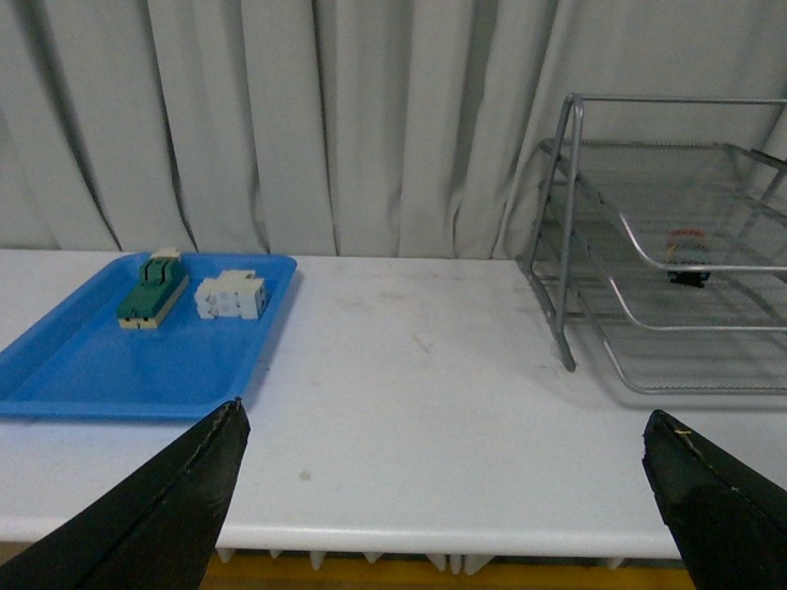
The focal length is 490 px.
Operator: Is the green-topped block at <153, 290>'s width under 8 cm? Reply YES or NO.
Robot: YES
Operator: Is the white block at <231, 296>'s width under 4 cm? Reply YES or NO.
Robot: NO
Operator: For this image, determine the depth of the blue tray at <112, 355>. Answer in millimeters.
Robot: It's roughly 543 mm from the lens.
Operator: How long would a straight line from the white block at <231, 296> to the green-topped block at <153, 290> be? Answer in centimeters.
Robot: 10.8 cm or so.
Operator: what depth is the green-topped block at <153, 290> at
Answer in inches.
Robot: Approximately 23.9 in.
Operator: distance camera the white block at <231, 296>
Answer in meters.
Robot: Maybe 0.587 m.
